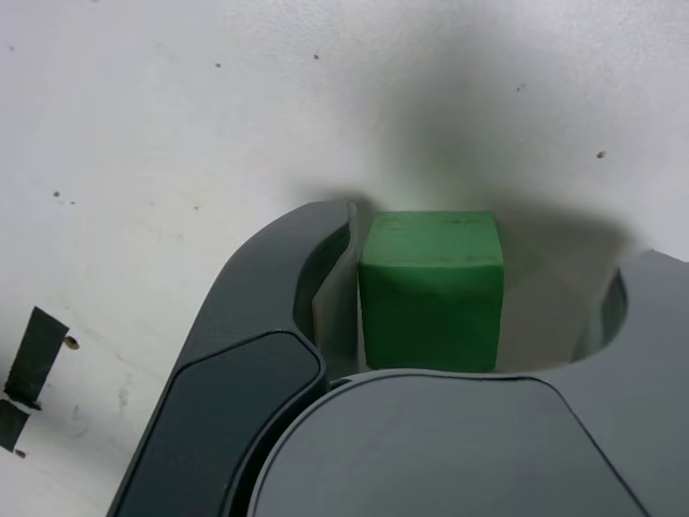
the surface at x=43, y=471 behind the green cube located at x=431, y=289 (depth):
6.9 in
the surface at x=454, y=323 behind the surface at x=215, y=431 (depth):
2.1 in
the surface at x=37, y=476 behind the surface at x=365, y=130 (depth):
6.3 in
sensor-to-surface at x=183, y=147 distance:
6.0 in
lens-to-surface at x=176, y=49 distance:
5.3 in
